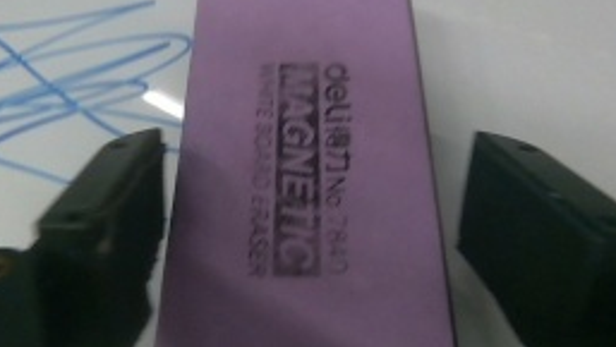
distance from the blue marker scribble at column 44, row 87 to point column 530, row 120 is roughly fourteen centimetres
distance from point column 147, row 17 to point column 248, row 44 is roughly eight centimetres
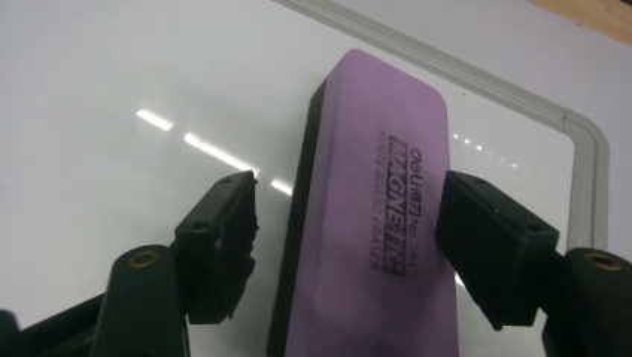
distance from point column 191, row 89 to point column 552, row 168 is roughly eighteen centimetres
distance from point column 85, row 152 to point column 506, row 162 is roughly nineteen centimetres
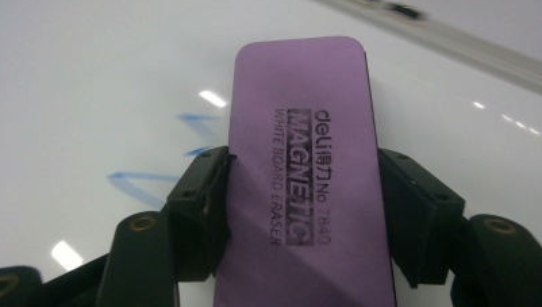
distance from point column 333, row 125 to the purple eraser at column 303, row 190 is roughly two centimetres
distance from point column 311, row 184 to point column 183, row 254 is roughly four centimetres
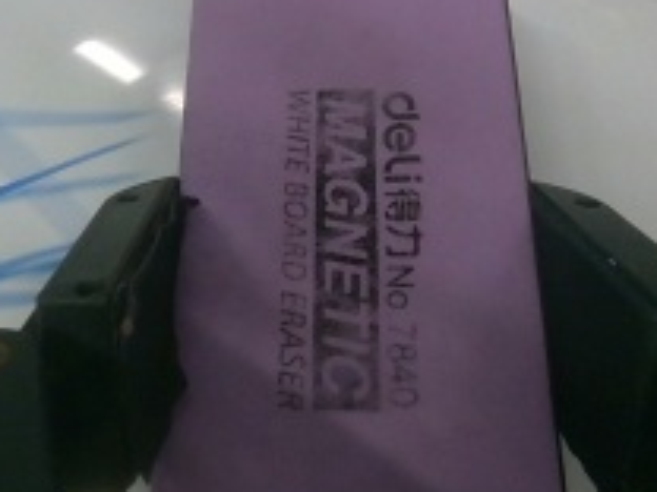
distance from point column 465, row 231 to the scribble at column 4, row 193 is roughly nine centimetres
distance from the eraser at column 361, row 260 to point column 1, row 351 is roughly four centimetres
